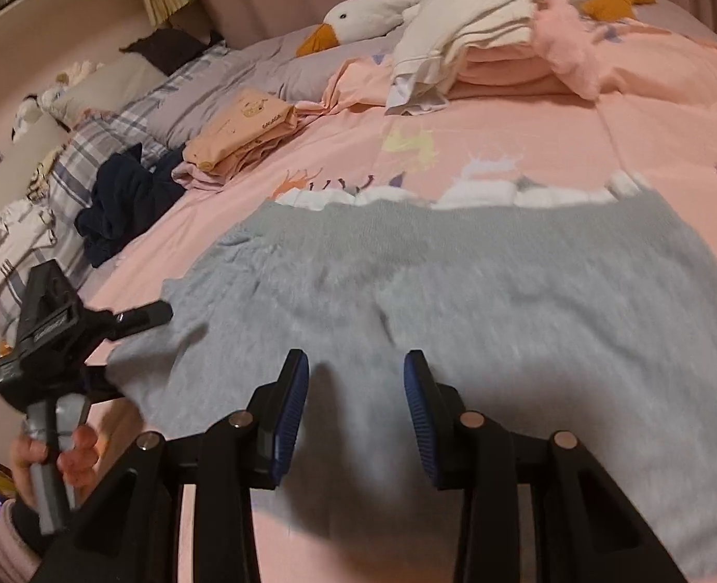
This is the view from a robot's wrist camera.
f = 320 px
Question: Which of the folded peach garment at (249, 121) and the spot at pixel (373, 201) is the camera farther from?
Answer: folded peach garment at (249, 121)

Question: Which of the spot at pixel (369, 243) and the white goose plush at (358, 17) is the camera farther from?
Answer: white goose plush at (358, 17)

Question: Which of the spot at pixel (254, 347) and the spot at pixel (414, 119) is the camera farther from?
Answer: spot at pixel (414, 119)

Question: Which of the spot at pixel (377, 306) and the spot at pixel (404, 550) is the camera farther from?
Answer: spot at pixel (377, 306)

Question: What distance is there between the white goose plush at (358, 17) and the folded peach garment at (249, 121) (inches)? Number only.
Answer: 17.6

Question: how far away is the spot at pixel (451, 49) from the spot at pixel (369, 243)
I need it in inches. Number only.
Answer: 10.9

